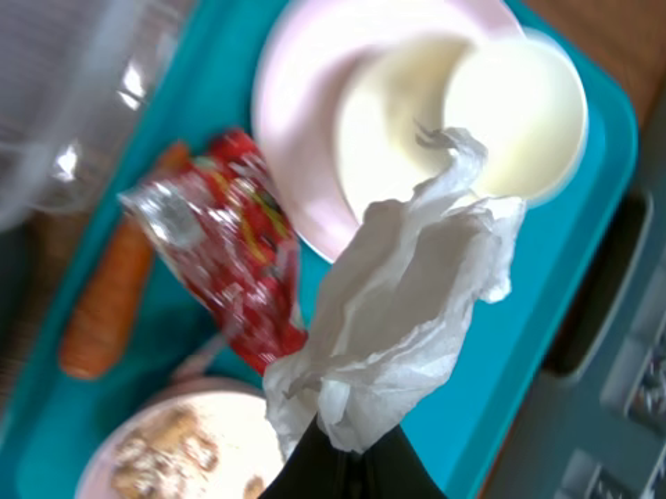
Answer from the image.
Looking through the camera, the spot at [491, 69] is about 0.186m away.
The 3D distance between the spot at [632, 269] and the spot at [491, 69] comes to 0.208m.
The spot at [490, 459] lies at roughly 0.323m from the camera.
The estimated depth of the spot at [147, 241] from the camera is 0.232m.
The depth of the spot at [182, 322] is 0.259m.
